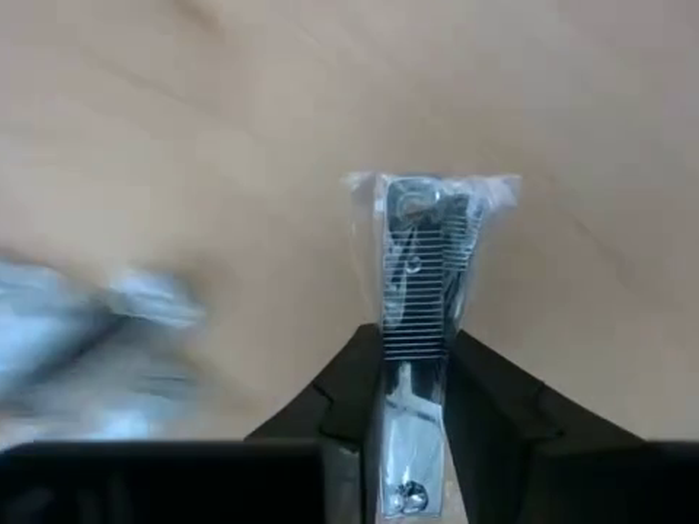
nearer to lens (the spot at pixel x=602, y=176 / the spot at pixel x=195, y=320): the spot at pixel x=602, y=176
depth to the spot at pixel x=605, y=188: 100 mm
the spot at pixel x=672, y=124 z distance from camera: 94 mm
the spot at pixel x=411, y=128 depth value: 102 mm
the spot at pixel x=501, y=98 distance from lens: 97 mm
